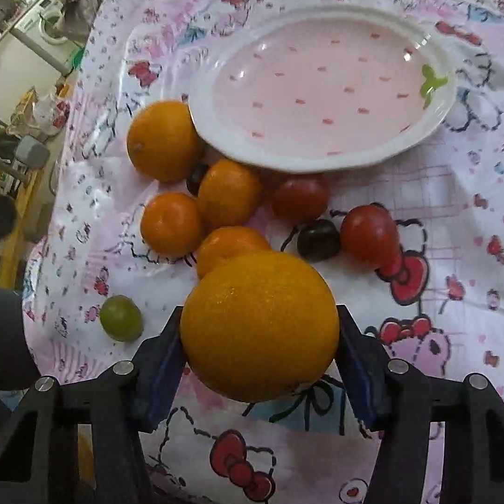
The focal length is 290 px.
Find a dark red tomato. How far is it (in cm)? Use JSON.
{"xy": [369, 234], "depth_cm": 13.5}
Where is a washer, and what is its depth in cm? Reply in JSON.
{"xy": [58, 51], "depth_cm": 163.5}
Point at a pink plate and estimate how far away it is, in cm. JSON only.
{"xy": [330, 87], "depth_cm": 19.7}
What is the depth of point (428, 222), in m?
0.139
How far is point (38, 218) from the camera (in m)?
1.205
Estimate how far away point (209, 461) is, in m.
0.125
